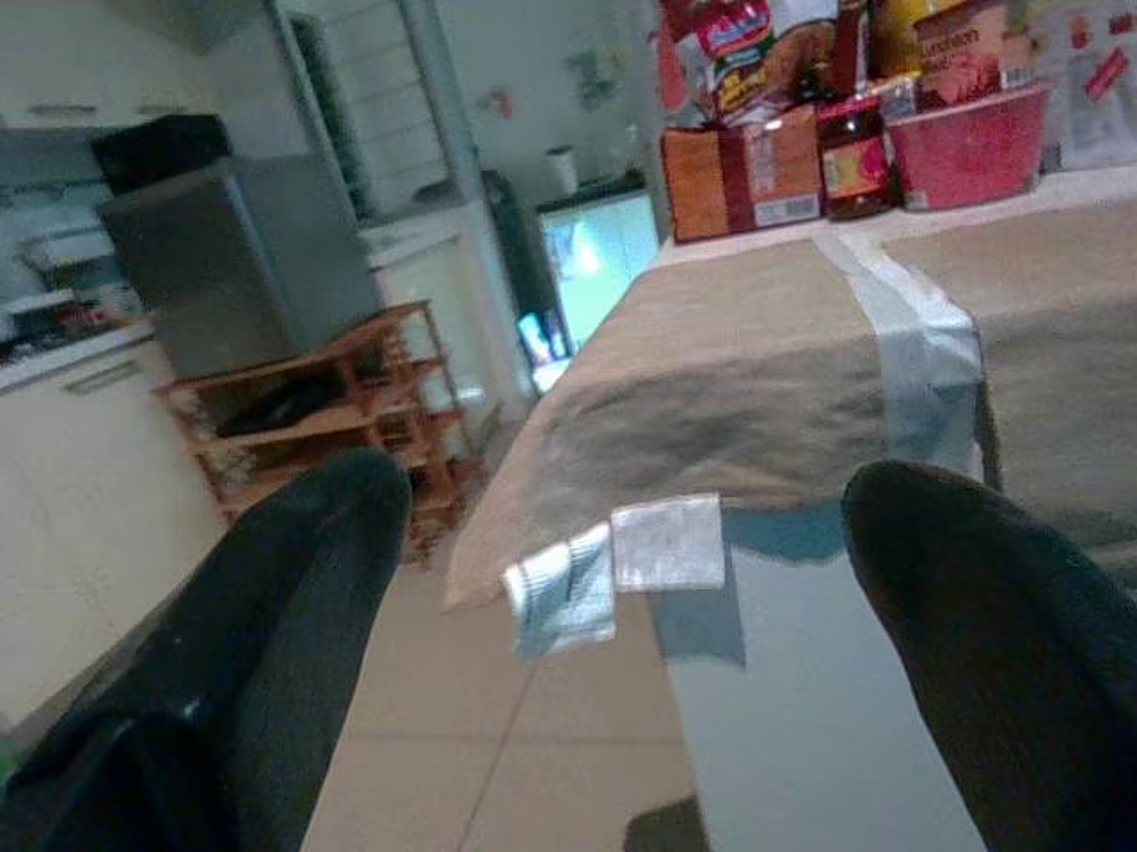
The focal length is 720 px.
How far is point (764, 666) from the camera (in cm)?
47.9
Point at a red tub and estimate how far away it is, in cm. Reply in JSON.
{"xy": [972, 151], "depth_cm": 58.9}
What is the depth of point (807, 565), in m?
0.437
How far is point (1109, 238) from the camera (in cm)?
41.6
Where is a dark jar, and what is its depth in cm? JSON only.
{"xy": [850, 125], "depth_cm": 66.3}
